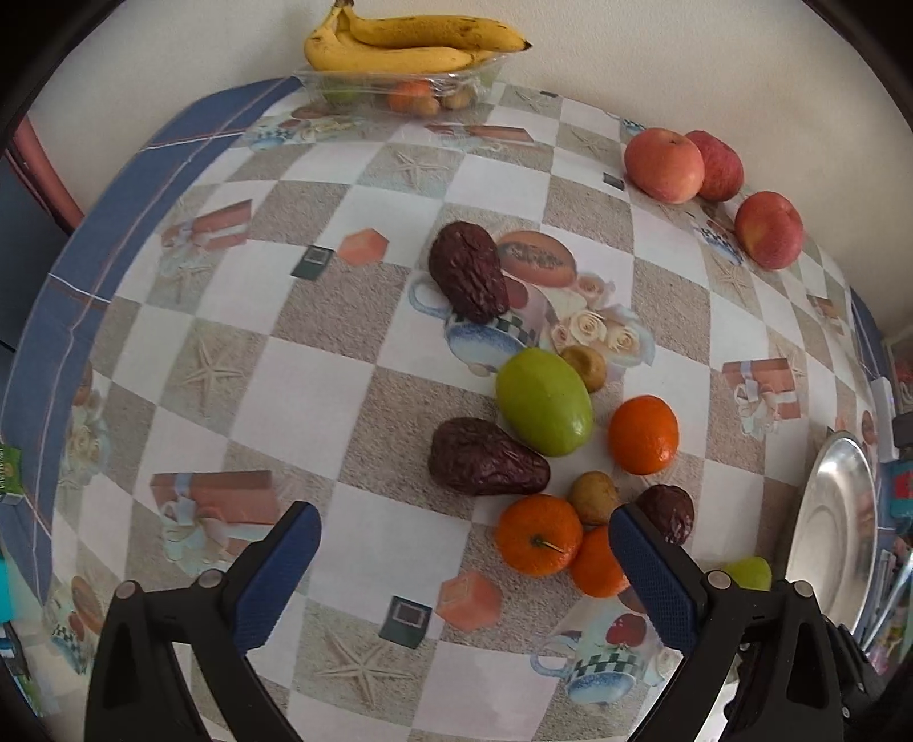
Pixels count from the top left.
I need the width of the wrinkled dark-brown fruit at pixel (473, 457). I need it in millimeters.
29 mm.
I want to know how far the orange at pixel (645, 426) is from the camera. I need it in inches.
5.7 in.
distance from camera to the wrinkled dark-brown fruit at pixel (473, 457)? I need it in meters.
0.135 m.
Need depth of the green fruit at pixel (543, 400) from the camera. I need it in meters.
0.141 m.
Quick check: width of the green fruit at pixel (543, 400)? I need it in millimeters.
36 mm.
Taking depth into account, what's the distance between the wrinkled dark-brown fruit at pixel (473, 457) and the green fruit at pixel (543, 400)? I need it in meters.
0.037 m.
